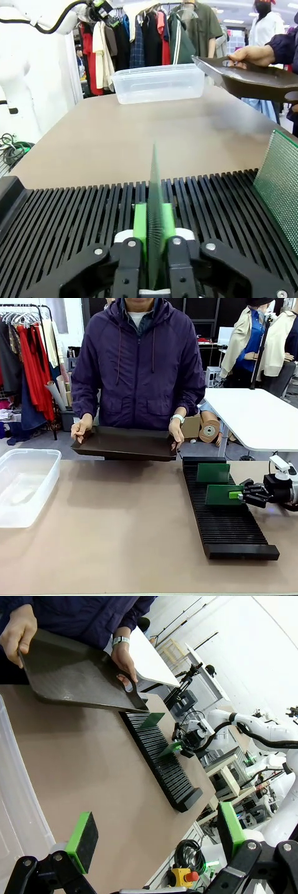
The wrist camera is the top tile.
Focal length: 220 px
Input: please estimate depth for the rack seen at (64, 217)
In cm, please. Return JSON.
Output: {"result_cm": 22.7}
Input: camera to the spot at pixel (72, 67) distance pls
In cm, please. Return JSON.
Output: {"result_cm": 203.2}
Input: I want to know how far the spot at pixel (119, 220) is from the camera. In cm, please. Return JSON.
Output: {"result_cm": 22.1}
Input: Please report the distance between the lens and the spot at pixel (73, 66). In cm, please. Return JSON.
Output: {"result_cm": 203.6}
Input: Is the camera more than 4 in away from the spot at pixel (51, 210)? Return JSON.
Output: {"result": true}
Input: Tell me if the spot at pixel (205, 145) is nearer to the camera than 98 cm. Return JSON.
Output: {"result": true}
